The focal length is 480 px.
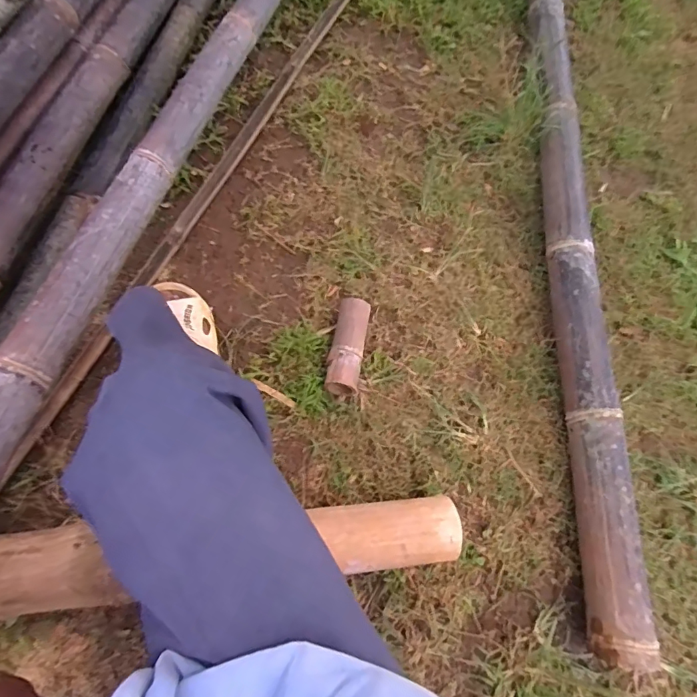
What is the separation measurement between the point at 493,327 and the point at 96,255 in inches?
25.84

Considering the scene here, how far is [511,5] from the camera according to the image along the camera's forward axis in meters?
1.185

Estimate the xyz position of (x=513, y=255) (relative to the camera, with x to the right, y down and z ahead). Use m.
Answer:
(0.321, -0.182, 0.931)

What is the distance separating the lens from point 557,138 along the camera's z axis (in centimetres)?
96.6

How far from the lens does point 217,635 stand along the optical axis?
0.310 m

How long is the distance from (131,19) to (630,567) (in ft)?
4.005

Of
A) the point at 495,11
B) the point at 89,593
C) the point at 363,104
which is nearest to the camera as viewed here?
the point at 89,593

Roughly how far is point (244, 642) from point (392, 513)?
0.367m

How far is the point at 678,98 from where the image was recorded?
1.109 metres

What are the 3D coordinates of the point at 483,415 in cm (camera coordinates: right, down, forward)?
(22.6, 11.2, 79.8)

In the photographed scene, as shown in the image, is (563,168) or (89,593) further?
(563,168)

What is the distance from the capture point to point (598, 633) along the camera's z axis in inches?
24.91

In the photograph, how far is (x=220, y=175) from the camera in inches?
36.66

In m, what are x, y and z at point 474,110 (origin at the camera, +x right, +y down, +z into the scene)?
(0.279, -0.528, 1.058)

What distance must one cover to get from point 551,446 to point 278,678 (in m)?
0.617

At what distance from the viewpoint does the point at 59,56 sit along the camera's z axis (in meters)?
0.819

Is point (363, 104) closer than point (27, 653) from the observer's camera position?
No

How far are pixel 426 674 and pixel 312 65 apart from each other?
115.6 centimetres

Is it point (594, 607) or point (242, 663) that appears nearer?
point (242, 663)

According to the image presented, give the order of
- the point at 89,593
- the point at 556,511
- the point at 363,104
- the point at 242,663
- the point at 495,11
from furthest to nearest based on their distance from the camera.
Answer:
the point at 495,11 > the point at 363,104 > the point at 556,511 > the point at 89,593 > the point at 242,663

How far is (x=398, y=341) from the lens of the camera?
0.848 metres

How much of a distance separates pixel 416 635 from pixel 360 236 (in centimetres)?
66.2

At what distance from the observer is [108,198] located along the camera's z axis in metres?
0.714
